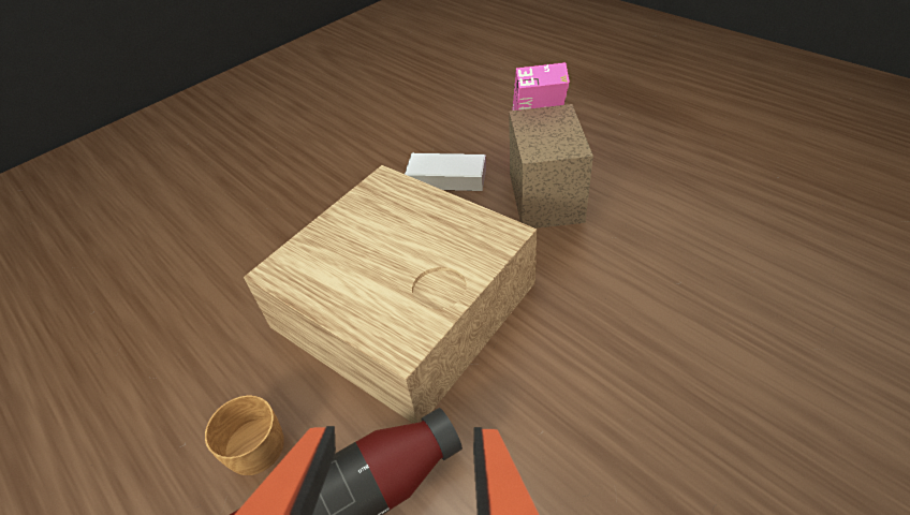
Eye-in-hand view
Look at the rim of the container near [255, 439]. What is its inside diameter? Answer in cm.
4 cm

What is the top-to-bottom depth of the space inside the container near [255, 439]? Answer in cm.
3 cm

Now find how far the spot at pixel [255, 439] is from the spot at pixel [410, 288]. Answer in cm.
15 cm

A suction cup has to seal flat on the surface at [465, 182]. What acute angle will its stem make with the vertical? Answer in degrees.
90°

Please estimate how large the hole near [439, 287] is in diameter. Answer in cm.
4 cm

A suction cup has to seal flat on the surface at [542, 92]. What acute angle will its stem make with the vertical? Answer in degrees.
65°

